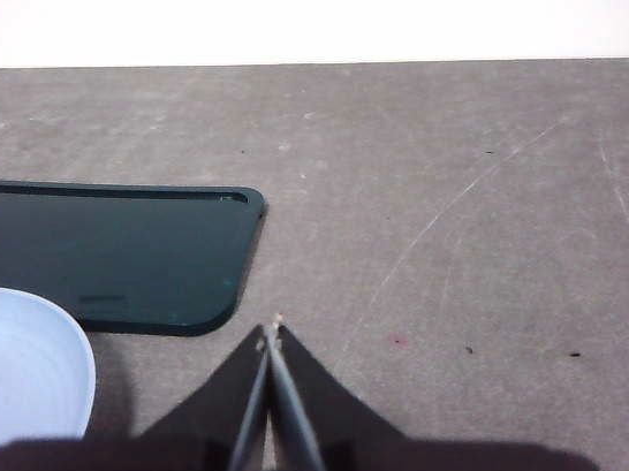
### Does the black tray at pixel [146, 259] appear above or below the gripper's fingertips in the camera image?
above

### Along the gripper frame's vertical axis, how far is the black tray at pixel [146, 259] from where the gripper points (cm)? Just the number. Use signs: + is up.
-6.7

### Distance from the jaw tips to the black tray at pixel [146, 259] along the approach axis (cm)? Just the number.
21.5

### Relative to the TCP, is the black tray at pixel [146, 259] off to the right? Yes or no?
no

